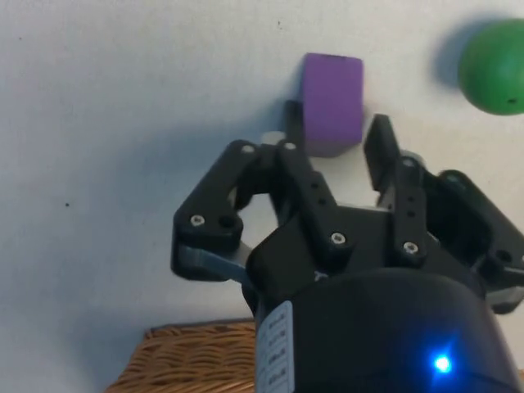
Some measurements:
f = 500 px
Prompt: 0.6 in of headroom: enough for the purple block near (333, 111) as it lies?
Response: no

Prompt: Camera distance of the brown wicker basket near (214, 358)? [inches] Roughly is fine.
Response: That's 13 in.

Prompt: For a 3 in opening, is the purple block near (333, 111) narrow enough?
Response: yes

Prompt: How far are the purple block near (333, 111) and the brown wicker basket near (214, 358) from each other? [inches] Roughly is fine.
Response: They're about 7 in apart.

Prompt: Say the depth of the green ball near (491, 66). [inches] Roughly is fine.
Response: Close to 8 in.

